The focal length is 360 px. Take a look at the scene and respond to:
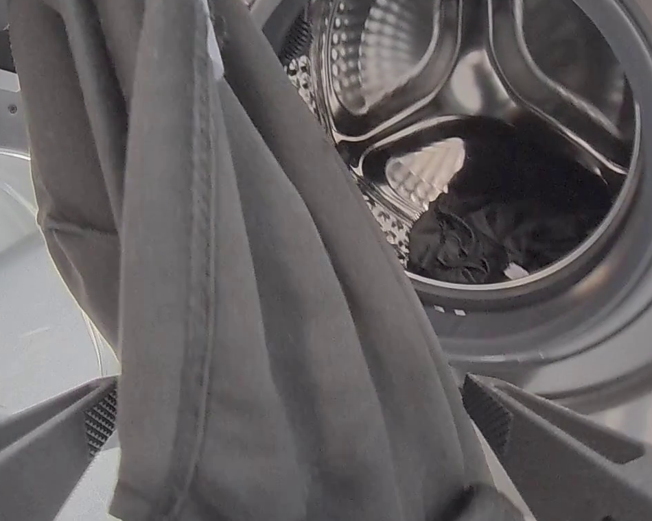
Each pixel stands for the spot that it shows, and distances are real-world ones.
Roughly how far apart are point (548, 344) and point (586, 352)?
0.091 feet

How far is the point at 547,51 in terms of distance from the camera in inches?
13.49

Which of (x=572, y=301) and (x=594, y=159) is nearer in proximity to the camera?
(x=572, y=301)

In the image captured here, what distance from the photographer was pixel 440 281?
356mm

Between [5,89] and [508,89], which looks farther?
[508,89]

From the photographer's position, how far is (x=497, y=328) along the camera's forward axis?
282mm

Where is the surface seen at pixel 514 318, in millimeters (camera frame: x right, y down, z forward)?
(153, 50, 279)

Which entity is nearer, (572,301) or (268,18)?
(268,18)

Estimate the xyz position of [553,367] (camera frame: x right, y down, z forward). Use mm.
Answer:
(170, 84, 246)

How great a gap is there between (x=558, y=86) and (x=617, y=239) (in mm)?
255

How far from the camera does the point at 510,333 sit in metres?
0.27

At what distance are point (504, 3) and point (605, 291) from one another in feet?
1.14

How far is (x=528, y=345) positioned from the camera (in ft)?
0.83

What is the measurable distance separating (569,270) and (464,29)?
0.31 metres

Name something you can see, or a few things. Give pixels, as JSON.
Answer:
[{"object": "garment", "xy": [232, 291]}]

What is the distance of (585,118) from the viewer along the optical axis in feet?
1.18

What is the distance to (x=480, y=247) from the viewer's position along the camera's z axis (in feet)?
1.17

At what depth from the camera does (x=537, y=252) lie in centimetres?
35.0
